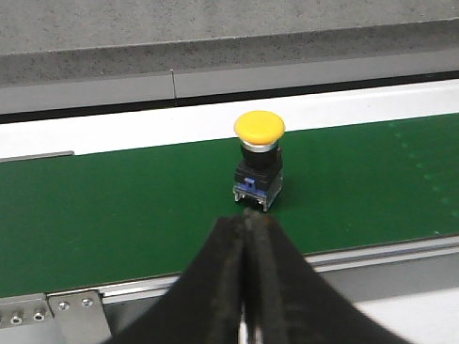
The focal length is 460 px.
Which direction, right or left in the image, do you nudge the yellow button located at (256, 128) to move it nearer the green conveyor belt located at (59, 223)?
Answer: left
Seen from the camera, does reaching the green conveyor belt located at (59, 223) from its right put the hand between the yellow button located at (256, 128) and the green conveyor belt located at (59, 223)?
Answer: yes
